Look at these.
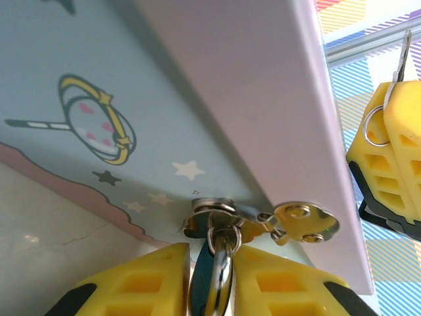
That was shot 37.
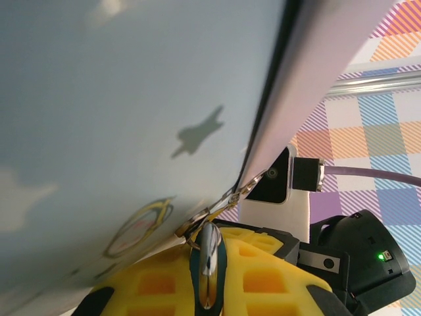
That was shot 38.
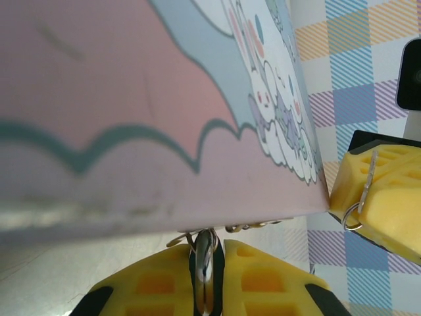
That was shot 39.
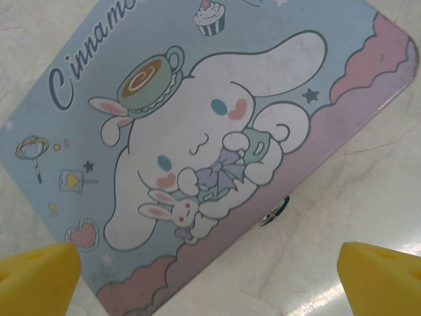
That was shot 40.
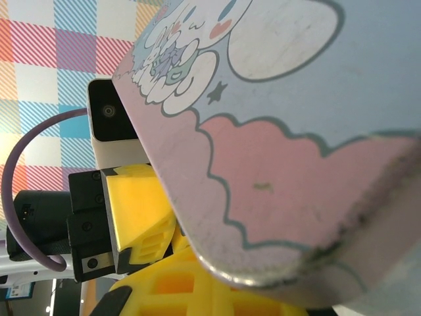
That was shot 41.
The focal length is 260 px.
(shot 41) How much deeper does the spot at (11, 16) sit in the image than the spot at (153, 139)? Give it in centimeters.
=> 47.3
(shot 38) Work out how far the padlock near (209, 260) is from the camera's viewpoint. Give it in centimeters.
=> 6.6
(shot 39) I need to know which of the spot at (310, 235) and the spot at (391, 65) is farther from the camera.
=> spot at (310, 235)
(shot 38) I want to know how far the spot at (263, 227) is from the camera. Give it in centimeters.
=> 18.3
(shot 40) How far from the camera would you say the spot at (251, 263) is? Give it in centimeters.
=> 18.0
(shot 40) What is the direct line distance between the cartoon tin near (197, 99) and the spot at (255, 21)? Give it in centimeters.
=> 4.0
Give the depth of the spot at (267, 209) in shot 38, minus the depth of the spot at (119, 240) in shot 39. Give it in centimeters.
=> 5.3
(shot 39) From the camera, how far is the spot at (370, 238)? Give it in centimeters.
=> 12.3
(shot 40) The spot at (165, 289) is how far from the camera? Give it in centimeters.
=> 11.7
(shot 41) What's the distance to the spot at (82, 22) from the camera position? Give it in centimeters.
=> 59.3
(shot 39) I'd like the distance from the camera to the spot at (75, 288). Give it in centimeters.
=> 10.7
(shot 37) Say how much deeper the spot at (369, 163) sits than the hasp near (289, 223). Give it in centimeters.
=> 5.6
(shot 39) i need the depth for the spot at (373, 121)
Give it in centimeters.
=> 60.1
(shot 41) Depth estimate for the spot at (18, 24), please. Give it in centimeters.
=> 56.4
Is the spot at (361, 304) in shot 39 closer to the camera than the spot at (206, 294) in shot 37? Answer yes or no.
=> No.
